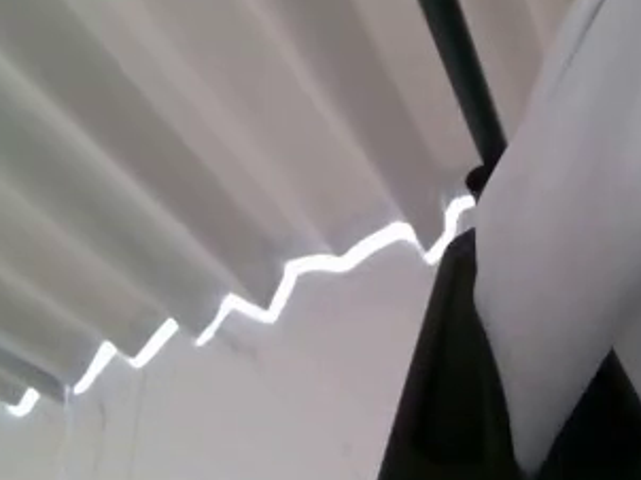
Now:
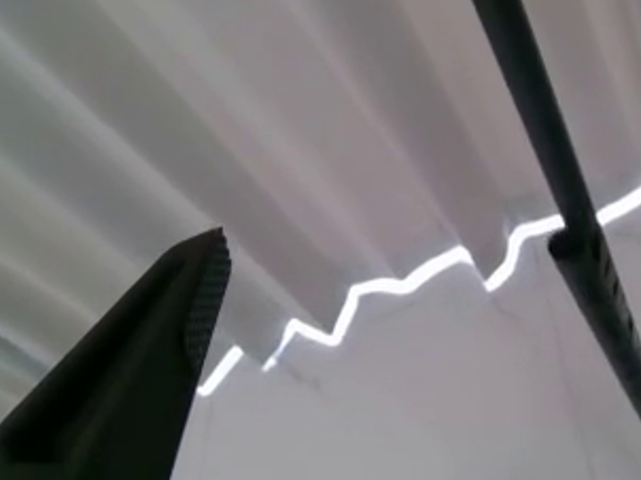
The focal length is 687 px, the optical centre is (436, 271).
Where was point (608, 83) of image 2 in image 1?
[542, 65]
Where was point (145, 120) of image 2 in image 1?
[81, 85]
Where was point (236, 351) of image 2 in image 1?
[171, 325]
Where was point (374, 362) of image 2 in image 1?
[312, 335]
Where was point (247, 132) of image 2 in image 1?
[186, 102]
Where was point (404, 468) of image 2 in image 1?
[340, 437]
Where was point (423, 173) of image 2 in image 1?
[363, 147]
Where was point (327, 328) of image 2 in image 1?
[264, 303]
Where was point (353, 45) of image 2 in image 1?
[294, 17]
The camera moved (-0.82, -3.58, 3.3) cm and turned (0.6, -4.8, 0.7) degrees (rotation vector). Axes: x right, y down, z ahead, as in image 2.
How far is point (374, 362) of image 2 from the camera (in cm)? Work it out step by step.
Match in image 1: (312, 335)
Lens distortion: small
Without the rotation = (312, 335) rotated by (-0.6, 4.8, -0.7) degrees = (371, 343)
Shift in y = 343 - 362 = -19 px
Pixels from centre = 343 - 271 = 72 px
Depth = (focal length * move down - pixels from centre * move ahead) / shift = (687 * (-3.58) - 72 * 3.3) / (-19) = (-2459.46 - 237.6) / (-19) = -2697.06 / (-19) = 142.0 cm
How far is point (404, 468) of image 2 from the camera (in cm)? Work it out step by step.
Match in image 1: (340, 437)
Lens distortion: small
Without the rotation = (340, 437) rotated by (-0.6, 4.8, -0.7) degrees = (400, 444)
Shift in y = 444 - 468 = -24 px
Pixels from centre = 444 - 271 = 173 px
Depth = (focal length * move down - pixels from centre * move ahead) / shift = (687 * (-3.58) - 173 * 3.3) / (-24) = (-2459.46 - 570.9) / (-24) = -3030.36 / (-24) = 126.3 cm
